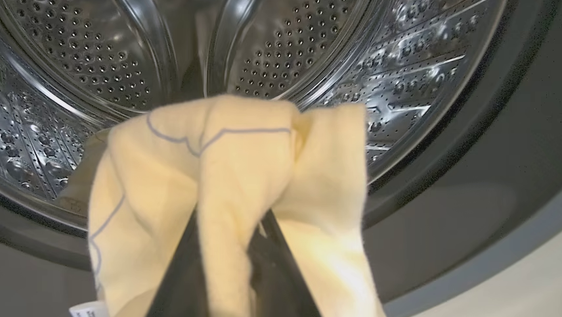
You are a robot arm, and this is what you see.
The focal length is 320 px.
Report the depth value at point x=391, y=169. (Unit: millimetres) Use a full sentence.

Point x=391, y=169 appears at a camera distance of 208 millimetres.

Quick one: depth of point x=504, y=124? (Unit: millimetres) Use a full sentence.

The depth of point x=504, y=124 is 154 millimetres.

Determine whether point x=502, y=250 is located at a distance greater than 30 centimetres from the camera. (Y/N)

N

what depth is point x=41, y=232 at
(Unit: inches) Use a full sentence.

Looking through the camera, point x=41, y=232 is about 6.9 inches away.

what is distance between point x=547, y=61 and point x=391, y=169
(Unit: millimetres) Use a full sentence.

The segment joining point x=547, y=61 and point x=391, y=169 has a length of 94 millimetres.

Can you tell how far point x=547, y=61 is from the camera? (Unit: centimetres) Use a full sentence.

Relative to the camera, point x=547, y=61 sits at a depth of 13.3 centimetres.

